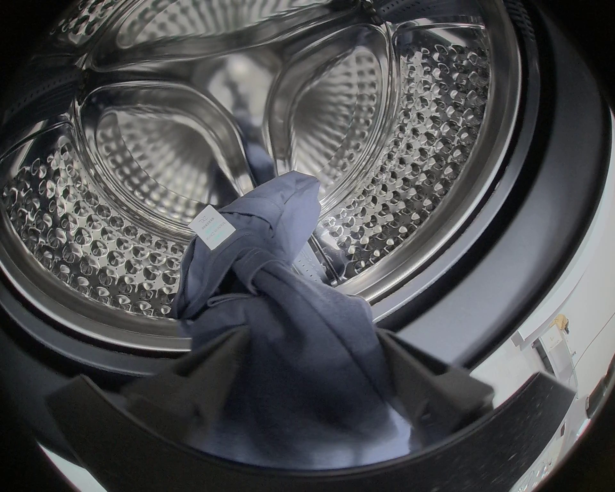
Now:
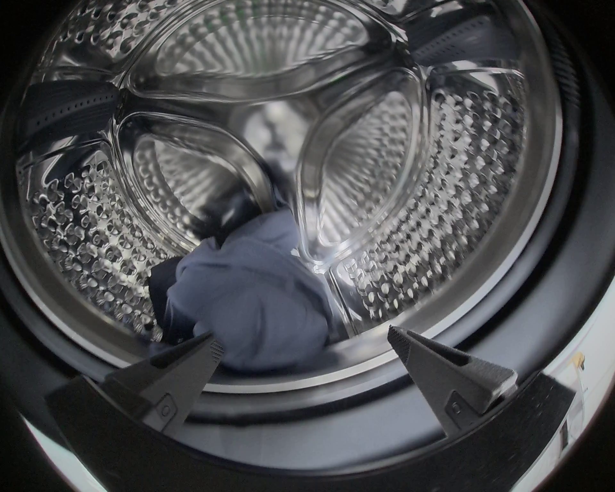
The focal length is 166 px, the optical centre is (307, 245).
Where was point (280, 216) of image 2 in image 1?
moved
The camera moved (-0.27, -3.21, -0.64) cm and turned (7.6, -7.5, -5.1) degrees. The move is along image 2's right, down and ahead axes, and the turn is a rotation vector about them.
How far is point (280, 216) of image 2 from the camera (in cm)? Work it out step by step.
In image 1: it moved, so can't triangulate
Depth ≈ 21.4 cm
